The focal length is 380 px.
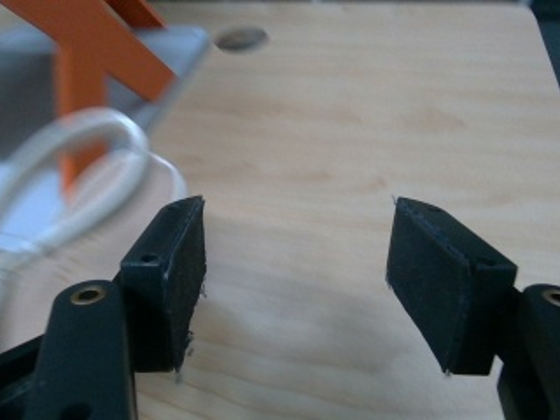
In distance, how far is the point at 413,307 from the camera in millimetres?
89

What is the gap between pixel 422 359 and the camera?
0.16 m

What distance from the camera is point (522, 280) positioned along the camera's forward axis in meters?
0.18

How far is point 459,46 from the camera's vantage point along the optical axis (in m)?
0.32

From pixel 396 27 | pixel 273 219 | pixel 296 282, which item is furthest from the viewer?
pixel 396 27

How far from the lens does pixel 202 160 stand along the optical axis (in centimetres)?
25.0

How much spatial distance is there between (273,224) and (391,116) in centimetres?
12.1

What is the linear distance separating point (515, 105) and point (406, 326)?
0.603 feet

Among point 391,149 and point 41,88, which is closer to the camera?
point 391,149

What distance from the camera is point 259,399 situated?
0.506 ft

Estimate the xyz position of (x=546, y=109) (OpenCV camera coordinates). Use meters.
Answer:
(0.175, -0.066, 0.258)

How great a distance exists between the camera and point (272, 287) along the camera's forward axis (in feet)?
0.61

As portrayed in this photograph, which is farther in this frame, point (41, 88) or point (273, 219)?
point (41, 88)

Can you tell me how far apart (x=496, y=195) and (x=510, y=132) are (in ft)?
0.19

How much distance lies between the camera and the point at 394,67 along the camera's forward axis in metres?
0.30

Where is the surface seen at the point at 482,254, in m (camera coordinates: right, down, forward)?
(0.037, 0.008, 0.072)

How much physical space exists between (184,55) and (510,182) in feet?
0.87

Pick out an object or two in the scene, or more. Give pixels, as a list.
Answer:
- white strap (55,175)
